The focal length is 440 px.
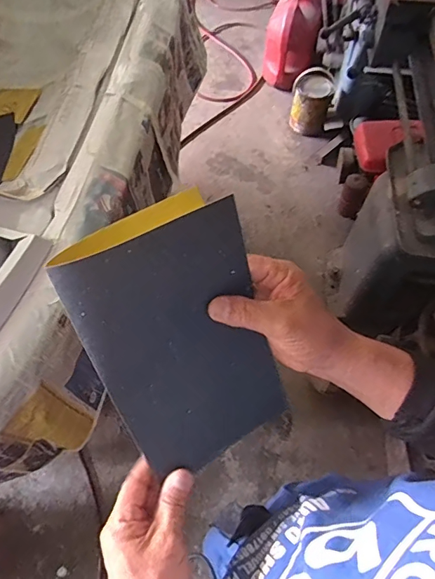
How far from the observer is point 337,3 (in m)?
1.85

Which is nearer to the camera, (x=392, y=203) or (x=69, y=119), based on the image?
(x=69, y=119)

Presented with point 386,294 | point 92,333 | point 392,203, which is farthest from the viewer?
point 386,294

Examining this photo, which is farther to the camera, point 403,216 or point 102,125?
point 403,216

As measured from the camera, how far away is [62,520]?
1276mm

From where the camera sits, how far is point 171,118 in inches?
44.29

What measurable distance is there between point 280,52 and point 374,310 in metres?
1.36

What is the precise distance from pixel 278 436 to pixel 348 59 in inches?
64.96

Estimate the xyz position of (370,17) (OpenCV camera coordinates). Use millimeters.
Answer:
(460, -816, 1317)

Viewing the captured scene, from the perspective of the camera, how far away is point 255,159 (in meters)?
2.02

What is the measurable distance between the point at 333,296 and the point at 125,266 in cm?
142.4

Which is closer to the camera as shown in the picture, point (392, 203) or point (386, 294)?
point (392, 203)

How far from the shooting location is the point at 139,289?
0.32 metres

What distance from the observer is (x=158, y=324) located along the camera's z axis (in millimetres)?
338

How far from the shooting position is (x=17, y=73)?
1.05m

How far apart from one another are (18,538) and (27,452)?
2.377ft

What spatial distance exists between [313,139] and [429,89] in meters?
0.94

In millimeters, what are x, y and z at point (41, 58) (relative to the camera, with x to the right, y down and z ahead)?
(-444, -582, 1105)

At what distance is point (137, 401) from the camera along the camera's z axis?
34.9 cm

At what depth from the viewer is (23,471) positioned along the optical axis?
0.77 m

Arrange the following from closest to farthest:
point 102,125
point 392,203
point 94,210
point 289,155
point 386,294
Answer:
1. point 94,210
2. point 102,125
3. point 392,203
4. point 386,294
5. point 289,155

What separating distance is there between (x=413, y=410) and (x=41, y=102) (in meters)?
0.96

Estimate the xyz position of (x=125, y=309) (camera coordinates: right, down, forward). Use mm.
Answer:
(-67, 15, 320)
